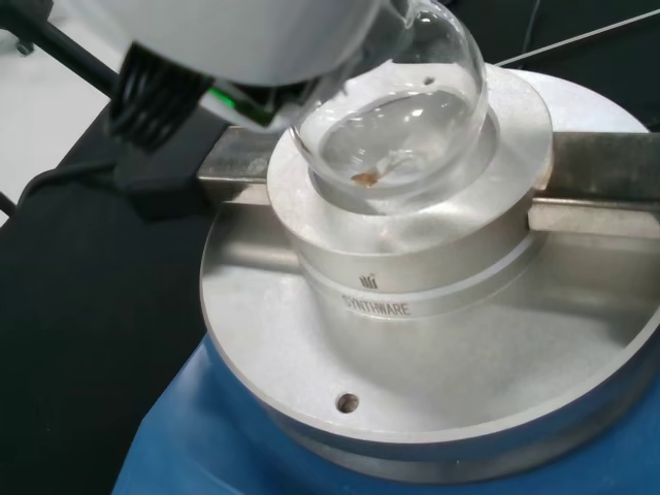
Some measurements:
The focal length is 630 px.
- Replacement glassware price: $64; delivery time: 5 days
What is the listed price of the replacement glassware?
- $64
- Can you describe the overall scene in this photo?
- A clear, rounded glass vessel sits in a silver metal holder marked with a brand name, with a small brownish bit visible in the glass. The holder rests on a wide, round metal base above a blue surface, with metal bars reaching in from both sides. A blurry white device with a green light hangs over the top, and the surroundings are mostly black.
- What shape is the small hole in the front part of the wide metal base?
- The hole is round.
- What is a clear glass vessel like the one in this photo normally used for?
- Holding or heating chemicals in a lab
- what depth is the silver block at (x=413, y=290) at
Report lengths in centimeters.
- 15.2 centimetres
